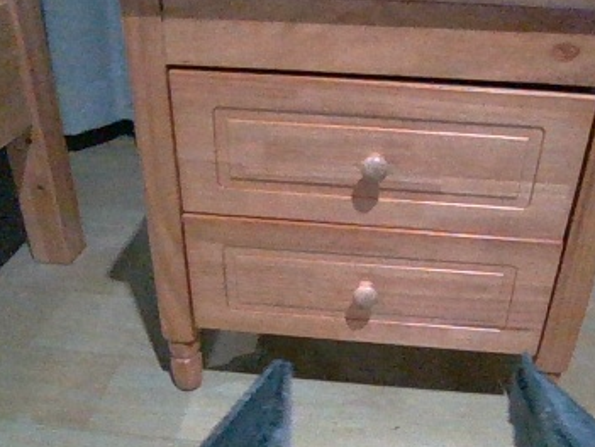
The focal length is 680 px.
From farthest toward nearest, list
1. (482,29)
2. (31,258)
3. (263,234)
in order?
1. (31,258)
2. (263,234)
3. (482,29)

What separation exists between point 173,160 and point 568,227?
369 millimetres

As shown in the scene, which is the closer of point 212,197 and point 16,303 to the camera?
point 212,197

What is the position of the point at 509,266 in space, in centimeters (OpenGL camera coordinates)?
(20.2, -4.1, -63.3)

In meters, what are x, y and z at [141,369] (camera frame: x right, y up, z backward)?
(-0.186, -0.176, -0.816)

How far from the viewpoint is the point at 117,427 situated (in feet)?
2.42

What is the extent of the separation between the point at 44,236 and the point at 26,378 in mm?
232

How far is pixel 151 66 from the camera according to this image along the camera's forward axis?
587mm

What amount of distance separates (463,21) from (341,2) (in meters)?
0.10

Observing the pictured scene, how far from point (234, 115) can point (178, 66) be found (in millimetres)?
63

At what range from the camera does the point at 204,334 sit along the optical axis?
0.87 metres

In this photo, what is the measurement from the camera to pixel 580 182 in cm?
58.9

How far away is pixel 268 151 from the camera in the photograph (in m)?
0.61

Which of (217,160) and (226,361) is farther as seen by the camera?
(226,361)

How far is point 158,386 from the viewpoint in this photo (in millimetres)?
792

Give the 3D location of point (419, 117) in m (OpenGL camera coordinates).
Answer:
(0.105, 0.090, -0.576)

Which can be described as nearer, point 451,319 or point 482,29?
point 482,29

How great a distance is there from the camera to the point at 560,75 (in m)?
0.54

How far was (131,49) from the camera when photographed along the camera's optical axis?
585 millimetres

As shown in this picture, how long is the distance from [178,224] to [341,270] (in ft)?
0.54

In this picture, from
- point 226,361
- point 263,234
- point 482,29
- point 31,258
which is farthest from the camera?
point 31,258

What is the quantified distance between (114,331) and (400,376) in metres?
0.37

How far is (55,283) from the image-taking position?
973 mm
